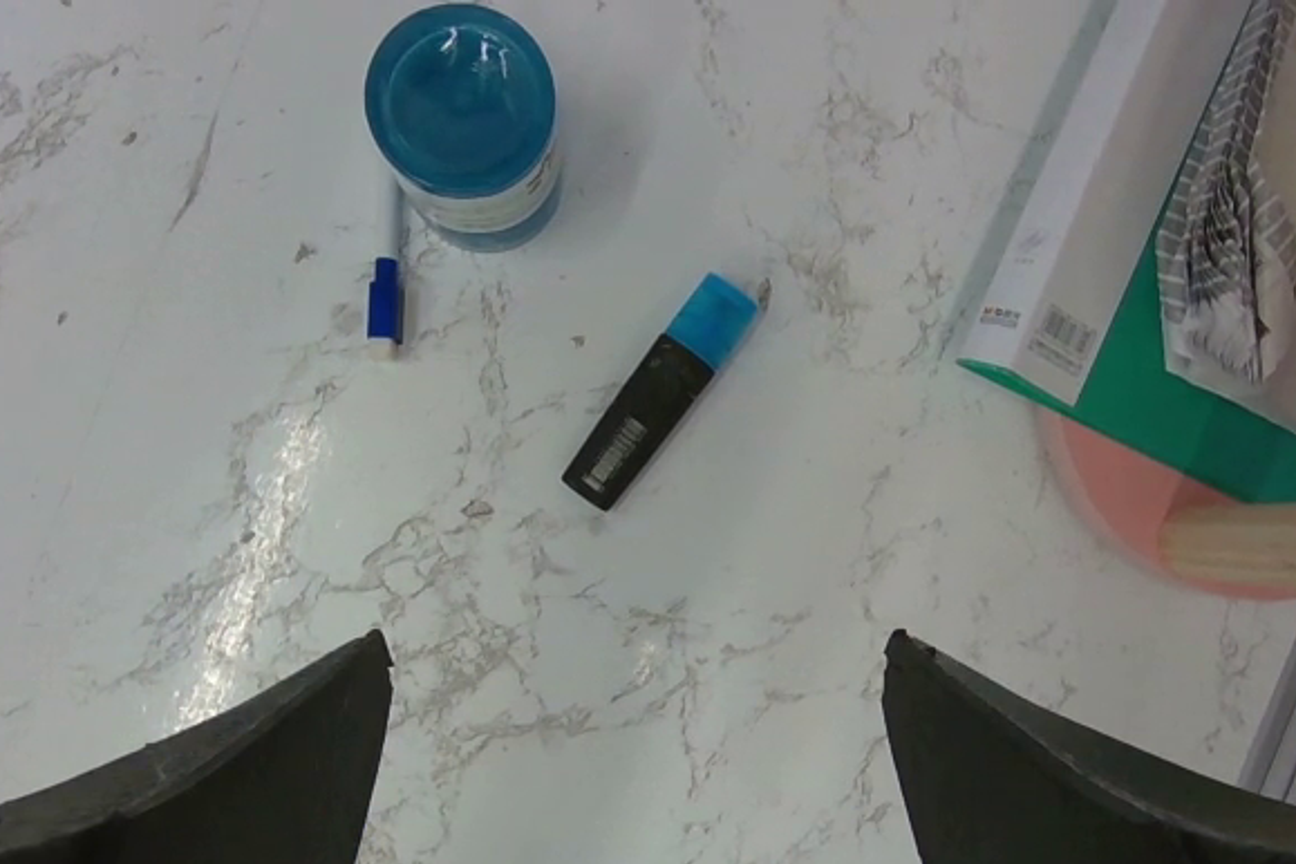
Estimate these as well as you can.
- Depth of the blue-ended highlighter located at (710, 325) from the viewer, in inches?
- The distance between the lens and the blue-ended highlighter located at (710, 325) is 14 in.
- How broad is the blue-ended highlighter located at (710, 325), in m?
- The blue-ended highlighter located at (710, 325) measures 0.03 m across.
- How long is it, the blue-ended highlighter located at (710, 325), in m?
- Lengthwise, the blue-ended highlighter located at (710, 325) comes in at around 0.11 m.
